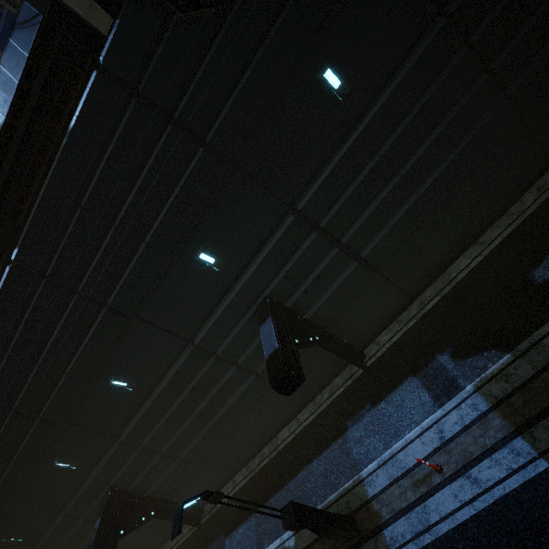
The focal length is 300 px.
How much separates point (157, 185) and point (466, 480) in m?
10.9

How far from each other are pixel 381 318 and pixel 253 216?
21.2 feet

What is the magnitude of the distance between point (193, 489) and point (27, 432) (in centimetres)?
803

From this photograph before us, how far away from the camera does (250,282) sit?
9817mm

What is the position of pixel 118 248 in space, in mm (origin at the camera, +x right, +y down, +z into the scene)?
(-4642, -771, 8639)

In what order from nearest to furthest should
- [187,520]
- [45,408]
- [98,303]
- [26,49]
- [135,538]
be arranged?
[26,49]
[98,303]
[45,408]
[187,520]
[135,538]

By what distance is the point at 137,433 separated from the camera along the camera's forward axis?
40.1ft

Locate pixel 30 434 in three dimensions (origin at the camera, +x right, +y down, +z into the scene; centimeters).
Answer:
(-964, 630, 1139)

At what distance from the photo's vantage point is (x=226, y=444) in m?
13.7

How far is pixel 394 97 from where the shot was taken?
797cm

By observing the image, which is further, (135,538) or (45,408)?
(135,538)

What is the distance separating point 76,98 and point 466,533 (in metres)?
13.9

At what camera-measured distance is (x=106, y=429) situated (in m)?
12.1

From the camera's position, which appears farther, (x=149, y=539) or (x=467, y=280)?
(x=149, y=539)

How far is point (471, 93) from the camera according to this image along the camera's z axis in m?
8.24

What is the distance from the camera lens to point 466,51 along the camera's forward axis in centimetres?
774

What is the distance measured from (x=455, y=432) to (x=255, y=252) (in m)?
7.54

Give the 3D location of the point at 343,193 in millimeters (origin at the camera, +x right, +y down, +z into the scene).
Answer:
(2081, -2470, 9136)

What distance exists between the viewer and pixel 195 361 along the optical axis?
11.0 meters

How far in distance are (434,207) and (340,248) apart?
11.0ft

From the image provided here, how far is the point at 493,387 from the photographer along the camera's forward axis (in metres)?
7.87

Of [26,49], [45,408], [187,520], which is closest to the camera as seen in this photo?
[26,49]

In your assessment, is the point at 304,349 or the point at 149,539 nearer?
the point at 304,349
